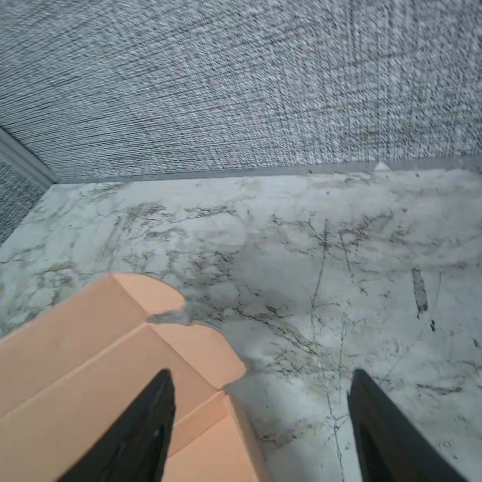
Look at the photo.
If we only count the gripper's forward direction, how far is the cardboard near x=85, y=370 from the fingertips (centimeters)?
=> about 4.9 cm
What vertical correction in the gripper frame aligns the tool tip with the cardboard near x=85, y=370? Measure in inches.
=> down: 2.2 in
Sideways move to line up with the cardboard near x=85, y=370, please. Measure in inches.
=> left: 4.3 in
